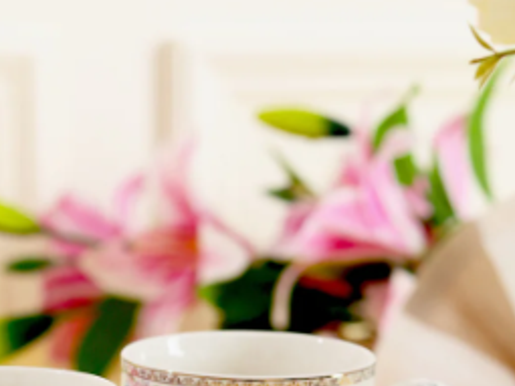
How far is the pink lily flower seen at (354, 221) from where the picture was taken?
4.0 ft

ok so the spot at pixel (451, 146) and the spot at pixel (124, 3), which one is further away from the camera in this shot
the spot at pixel (124, 3)

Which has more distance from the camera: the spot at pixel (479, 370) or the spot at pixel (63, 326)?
the spot at pixel (63, 326)

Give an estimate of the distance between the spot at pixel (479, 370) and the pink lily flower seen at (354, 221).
0.5 ft

